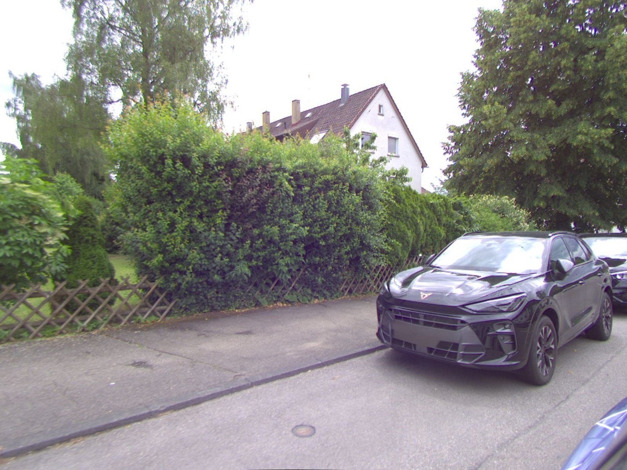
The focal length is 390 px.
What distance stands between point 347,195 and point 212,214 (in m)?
2.88

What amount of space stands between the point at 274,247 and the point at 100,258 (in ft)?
9.26

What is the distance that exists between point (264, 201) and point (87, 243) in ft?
9.47

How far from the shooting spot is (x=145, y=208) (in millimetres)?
5922

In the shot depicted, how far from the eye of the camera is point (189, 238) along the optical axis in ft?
20.0

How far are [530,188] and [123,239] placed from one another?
18.9 metres

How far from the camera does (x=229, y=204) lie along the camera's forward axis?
6417 millimetres

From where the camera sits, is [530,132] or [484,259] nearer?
[484,259]

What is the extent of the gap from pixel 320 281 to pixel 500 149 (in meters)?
15.3

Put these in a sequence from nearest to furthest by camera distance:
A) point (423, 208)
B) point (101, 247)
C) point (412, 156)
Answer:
1. point (101, 247)
2. point (423, 208)
3. point (412, 156)

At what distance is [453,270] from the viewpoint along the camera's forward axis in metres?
5.24

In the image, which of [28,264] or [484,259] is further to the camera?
[484,259]

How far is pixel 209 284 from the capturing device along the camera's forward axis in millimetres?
6536

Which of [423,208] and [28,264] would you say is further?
[423,208]

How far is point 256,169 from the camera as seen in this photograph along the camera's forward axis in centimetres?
652

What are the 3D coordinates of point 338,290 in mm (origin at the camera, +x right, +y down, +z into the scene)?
(546, 1162, 8610)

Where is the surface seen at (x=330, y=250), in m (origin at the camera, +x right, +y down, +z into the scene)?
(0.35, 0.30, 8.21)

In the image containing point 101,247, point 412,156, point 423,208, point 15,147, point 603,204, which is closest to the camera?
point 101,247

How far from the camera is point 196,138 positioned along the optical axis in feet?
20.0

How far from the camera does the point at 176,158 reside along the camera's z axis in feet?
18.9

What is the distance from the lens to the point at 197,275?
6302 millimetres

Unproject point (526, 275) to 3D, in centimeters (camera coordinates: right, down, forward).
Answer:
(231, 43, 435)

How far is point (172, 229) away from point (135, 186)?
2.96ft
